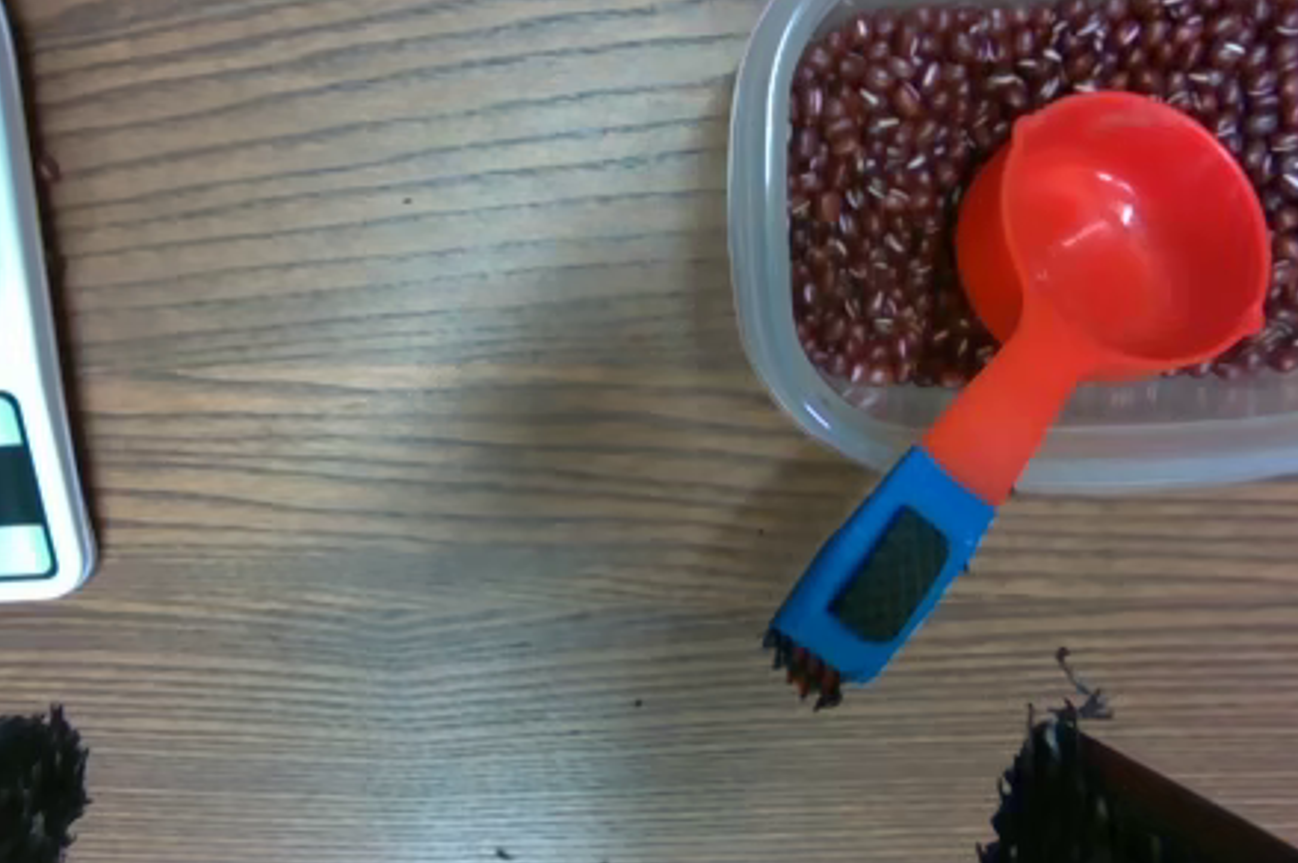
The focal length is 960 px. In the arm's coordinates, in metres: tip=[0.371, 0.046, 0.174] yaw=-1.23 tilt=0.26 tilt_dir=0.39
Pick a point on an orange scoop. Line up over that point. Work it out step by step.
Orange scoop: at (1110, 205)
Spot straight below the gripper: (560, 432)
Gap right in the picture ~ 0.129 m
Gap up in the picture ~ 0.061 m
Picture right, in the arm's axes = (cos(yaw), sin(yaw)) = (cos(-1.23), sin(-1.23)) = (0.334, -0.942)
Picture up, in the arm's axes = (-sin(yaw), cos(yaw)) = (0.942, 0.334)
Move = gap right * picture right + gap up * picture up = 0.129 * (0.334, -0.942) + 0.061 * (0.942, 0.334) = (0.101, -0.101) m
New position = tip + move = (0.371, 0.046) + (0.101, -0.101) = (0.472, -0.055) m
Distance to move = sqrt(0.101**2 + (-0.101)**2) = 0.143 m
Lined up already (within 0.02 m)? 0.143 >= 0.02, so no
